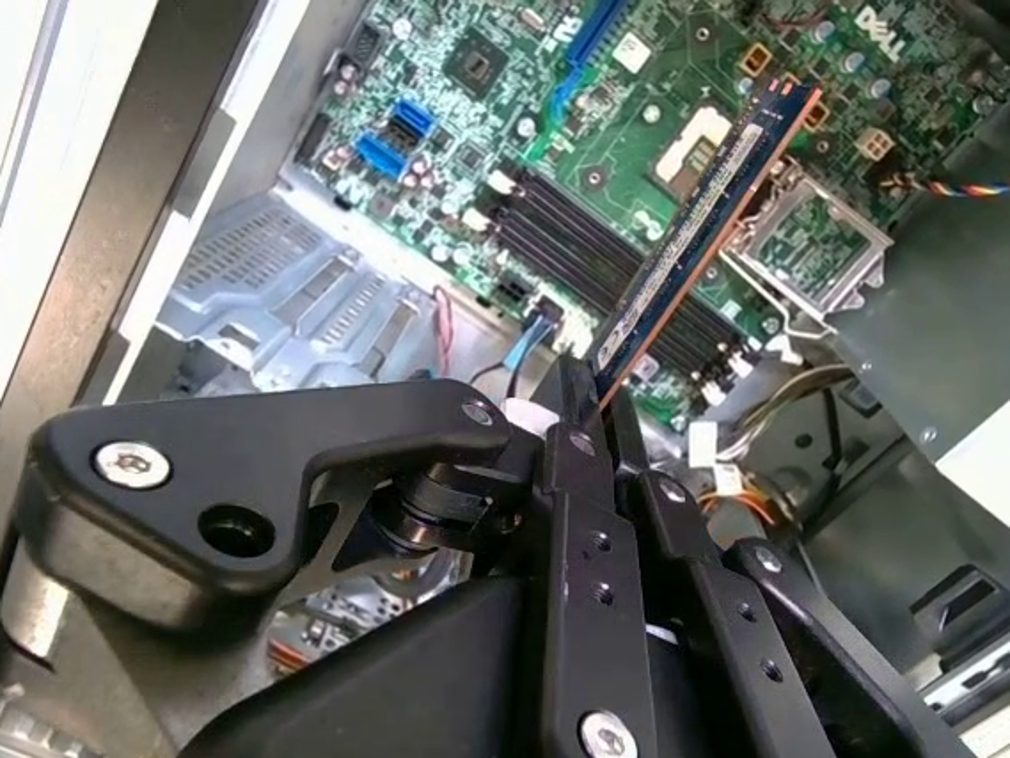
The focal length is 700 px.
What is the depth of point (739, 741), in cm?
7.3
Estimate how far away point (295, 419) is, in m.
0.085
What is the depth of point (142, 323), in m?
0.210
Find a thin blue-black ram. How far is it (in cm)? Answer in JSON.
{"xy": [709, 224], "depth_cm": 13.3}
